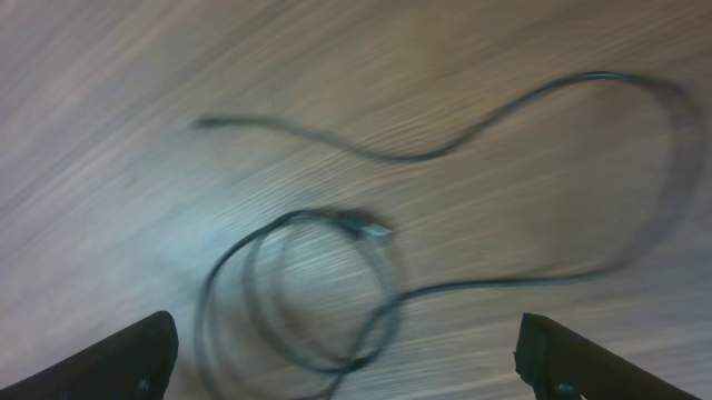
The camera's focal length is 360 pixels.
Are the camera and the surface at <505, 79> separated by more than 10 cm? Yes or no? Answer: yes
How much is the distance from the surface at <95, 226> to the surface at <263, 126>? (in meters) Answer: roughly 0.198 m
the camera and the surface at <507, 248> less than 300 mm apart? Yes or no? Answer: yes
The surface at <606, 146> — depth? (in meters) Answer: roughly 0.181 m
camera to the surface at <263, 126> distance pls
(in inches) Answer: roughly 10.3 in
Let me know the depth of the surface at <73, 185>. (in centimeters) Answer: roughly 34.1 cm
